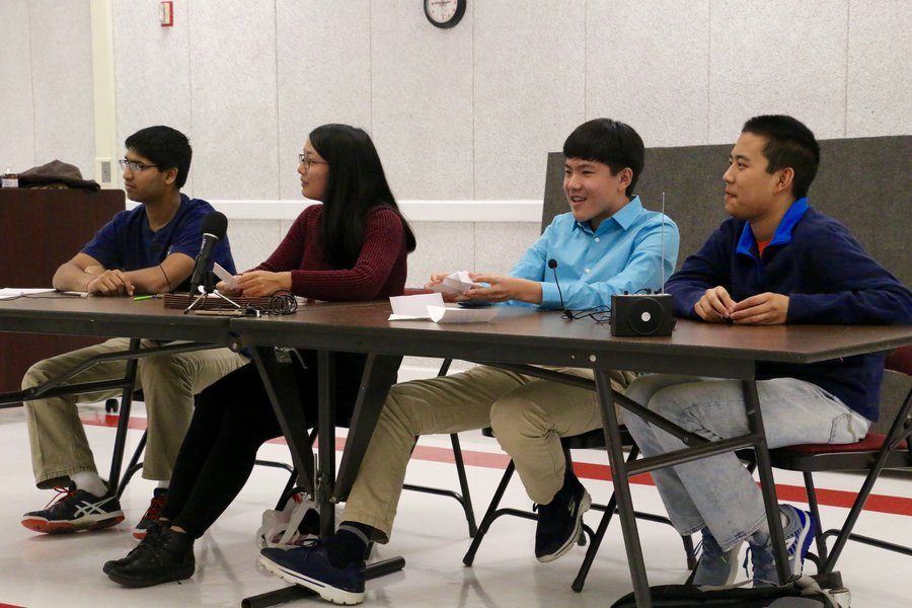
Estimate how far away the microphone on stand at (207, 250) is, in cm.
475.2
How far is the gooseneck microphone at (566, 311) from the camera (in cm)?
441.2
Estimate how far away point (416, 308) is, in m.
4.353
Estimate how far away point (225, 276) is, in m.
4.818
